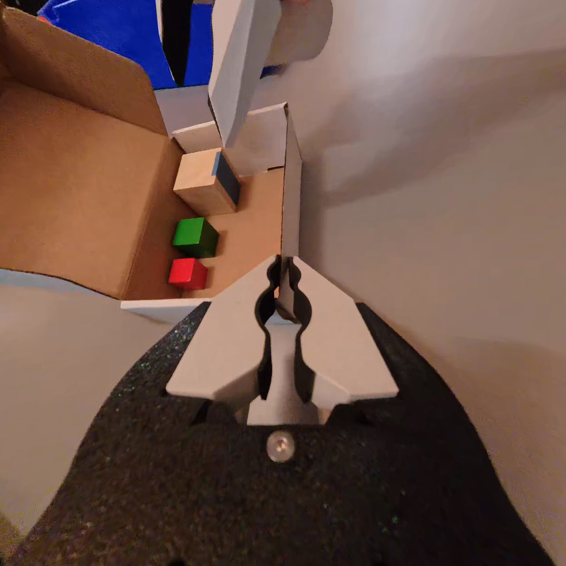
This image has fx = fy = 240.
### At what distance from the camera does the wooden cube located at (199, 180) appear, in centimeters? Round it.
Approx. 19 centimeters.

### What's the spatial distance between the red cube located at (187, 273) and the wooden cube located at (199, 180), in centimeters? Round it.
Approx. 8 centimeters.

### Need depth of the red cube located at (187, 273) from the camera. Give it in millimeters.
Approx. 185 millimeters.

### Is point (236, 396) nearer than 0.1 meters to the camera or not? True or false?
True.

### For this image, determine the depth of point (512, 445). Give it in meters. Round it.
Approx. 0.12 meters.

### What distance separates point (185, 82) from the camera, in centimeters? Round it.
Approx. 33 centimeters.

